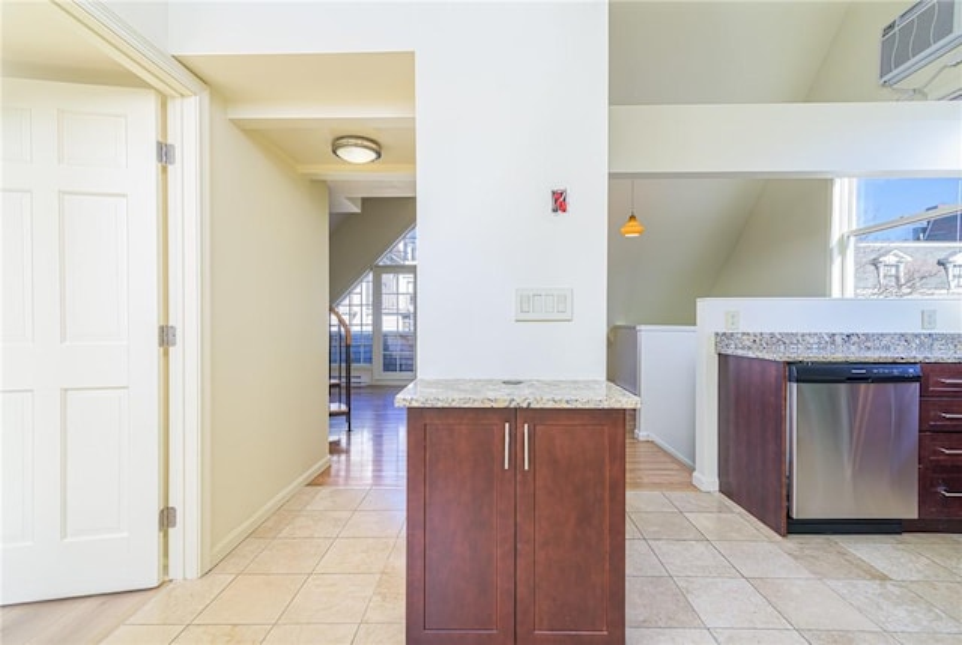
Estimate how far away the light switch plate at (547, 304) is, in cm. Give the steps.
Endpoints: (515, 304), (572, 304)
Real size ≈ 23.0 cm
Apparent size = 572 - 515 = 57 px
Focal length ≈ 430 px
Distance = focal length · real size / apparent size = 430 · 23.0 / 57 = 173.5 cm
